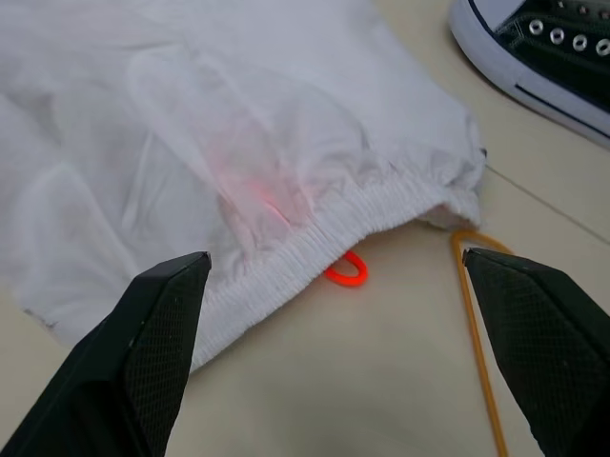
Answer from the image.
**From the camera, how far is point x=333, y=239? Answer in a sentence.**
Point x=333, y=239 sits about 18 centimetres away.

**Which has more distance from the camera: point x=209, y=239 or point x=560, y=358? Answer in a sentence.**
Point x=209, y=239 is farther.

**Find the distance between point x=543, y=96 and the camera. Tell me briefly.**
Somewhere near 30 centimetres.

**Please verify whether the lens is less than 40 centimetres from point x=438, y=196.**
yes

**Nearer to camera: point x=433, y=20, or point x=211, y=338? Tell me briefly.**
Going with point x=211, y=338.

